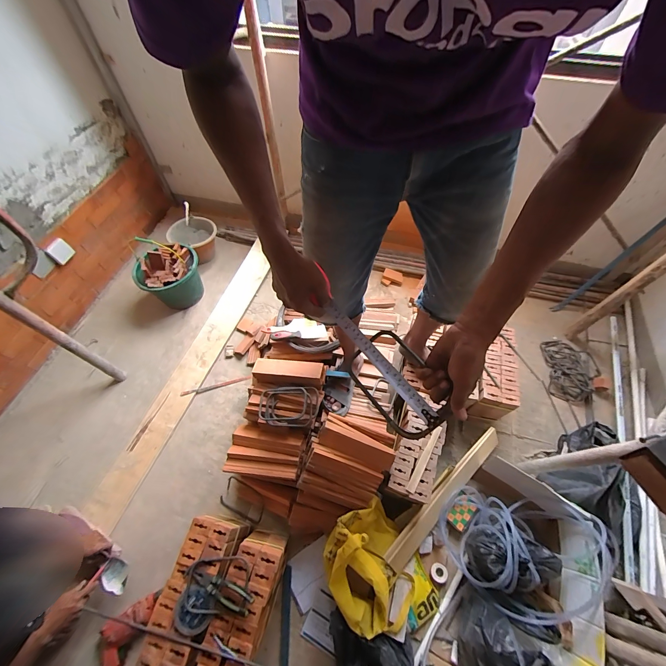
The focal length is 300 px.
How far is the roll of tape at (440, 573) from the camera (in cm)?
100.2
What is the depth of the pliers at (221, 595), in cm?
80.1
